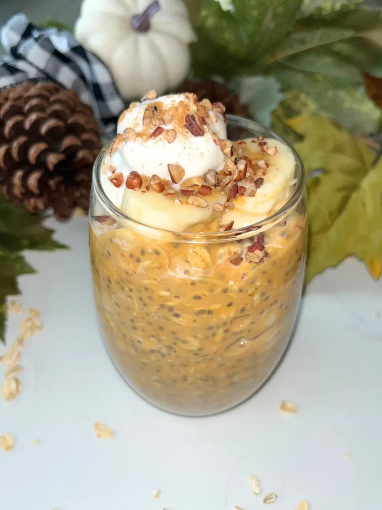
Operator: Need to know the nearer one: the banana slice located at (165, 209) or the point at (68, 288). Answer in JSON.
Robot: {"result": "banana slice located at (165, 209)"}
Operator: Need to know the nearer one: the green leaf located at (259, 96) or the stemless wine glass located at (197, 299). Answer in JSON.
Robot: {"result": "stemless wine glass"}
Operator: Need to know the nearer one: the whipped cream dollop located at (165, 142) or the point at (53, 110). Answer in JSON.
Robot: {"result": "whipped cream dollop located at (165, 142)"}
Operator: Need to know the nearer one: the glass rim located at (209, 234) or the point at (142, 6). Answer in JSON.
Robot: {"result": "glass rim located at (209, 234)"}
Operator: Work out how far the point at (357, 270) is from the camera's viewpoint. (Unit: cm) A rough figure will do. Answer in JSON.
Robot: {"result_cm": 41}
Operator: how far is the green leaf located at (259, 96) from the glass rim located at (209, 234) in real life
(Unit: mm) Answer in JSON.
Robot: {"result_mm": 205}
